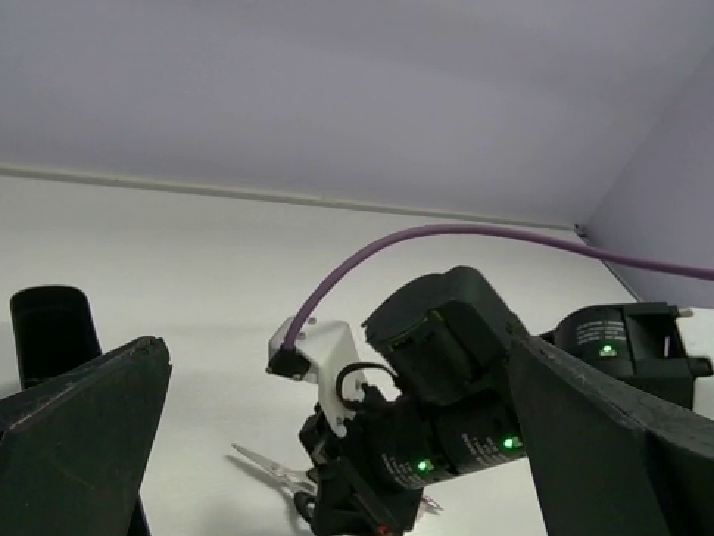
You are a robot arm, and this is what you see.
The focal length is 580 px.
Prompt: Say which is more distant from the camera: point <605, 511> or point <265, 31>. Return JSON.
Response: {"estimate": "point <265, 31>"}

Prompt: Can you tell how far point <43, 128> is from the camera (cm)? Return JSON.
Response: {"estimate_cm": 69.5}

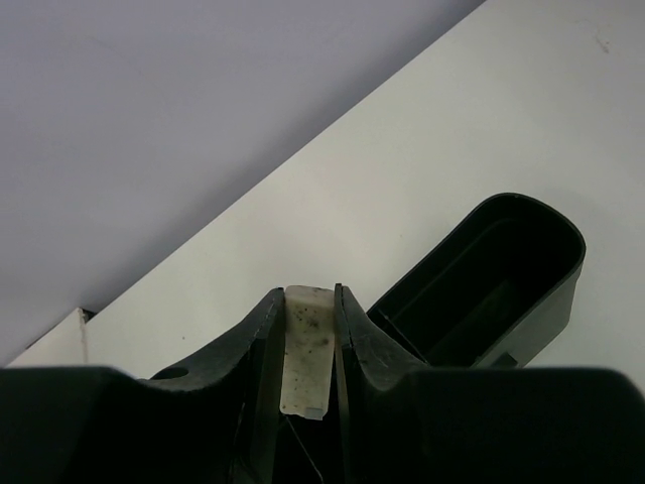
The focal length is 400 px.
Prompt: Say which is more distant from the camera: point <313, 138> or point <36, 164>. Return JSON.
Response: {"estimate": "point <313, 138>"}

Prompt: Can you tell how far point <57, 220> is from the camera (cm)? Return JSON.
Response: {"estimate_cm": 38.9}

